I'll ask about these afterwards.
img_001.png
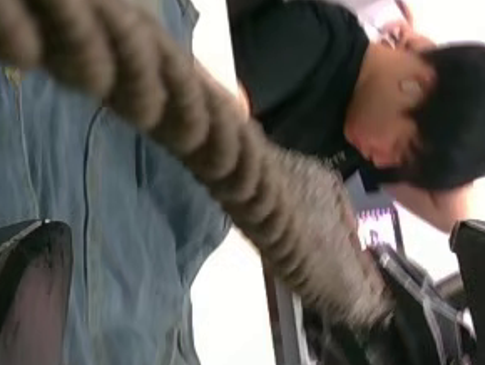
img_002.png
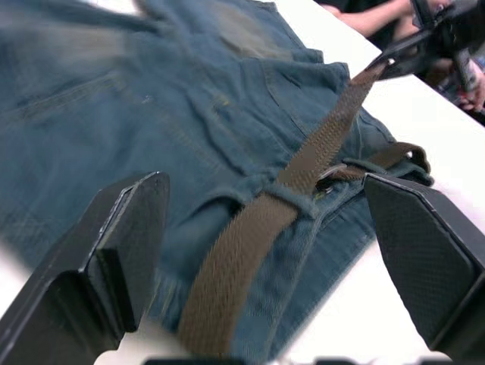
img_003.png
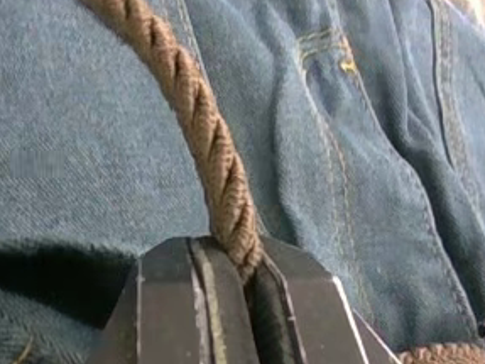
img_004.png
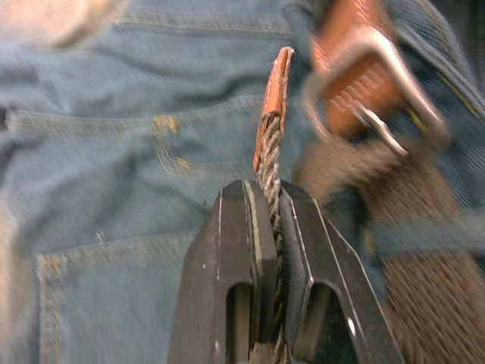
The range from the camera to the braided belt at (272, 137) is 3.4 inches.
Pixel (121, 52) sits 8.7 inches from the camera.
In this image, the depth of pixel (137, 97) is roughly 8.3 inches.
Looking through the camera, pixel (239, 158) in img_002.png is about 11.5 inches away.
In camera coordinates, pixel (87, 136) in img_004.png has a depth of 8.2 inches.
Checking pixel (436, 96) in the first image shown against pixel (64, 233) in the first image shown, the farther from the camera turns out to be pixel (436, 96) in the first image shown.
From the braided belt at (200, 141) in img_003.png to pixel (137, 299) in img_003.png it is 0.9 inches.
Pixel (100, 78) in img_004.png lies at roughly 8.5 inches from the camera.
